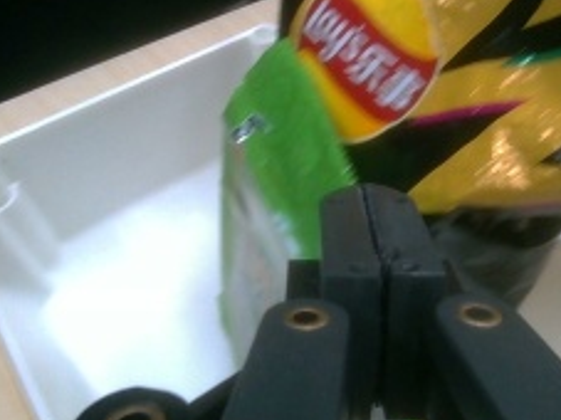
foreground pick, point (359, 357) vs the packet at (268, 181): point (359, 357)
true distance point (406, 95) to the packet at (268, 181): 5 centimetres
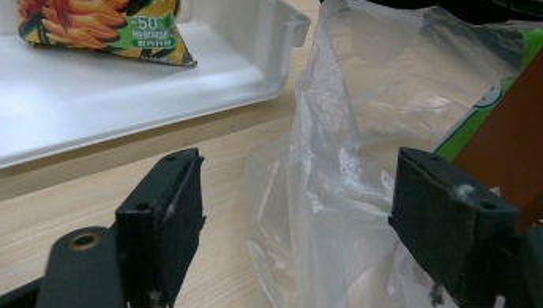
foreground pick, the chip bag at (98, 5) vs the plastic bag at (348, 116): the plastic bag
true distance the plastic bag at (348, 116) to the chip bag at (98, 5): 24 centimetres
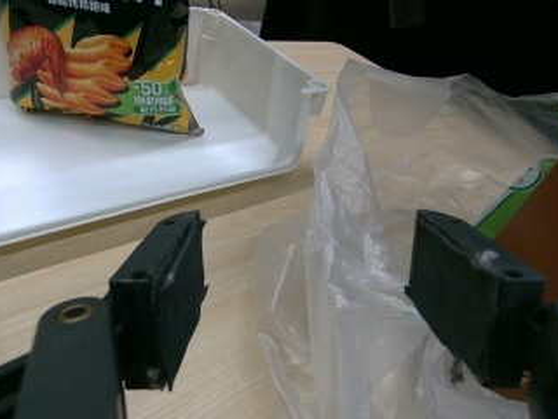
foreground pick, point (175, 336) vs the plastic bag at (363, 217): point (175, 336)
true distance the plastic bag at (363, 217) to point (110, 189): 19 centimetres
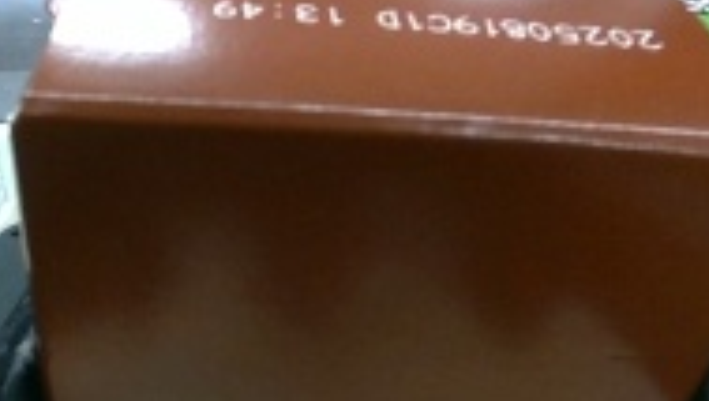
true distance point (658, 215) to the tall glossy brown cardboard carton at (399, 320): 2 centimetres
